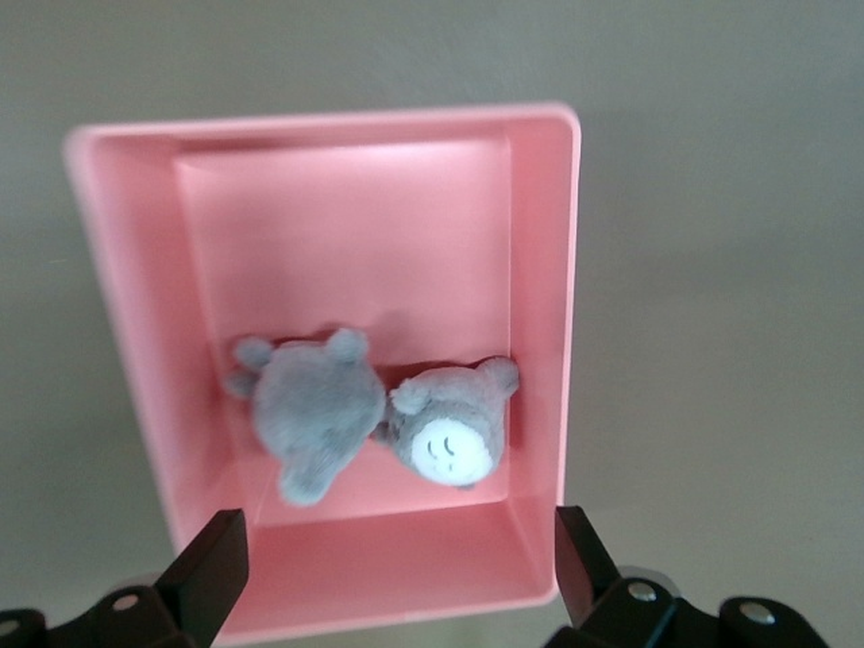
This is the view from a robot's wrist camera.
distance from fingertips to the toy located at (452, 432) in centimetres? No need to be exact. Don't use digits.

seventeen centimetres

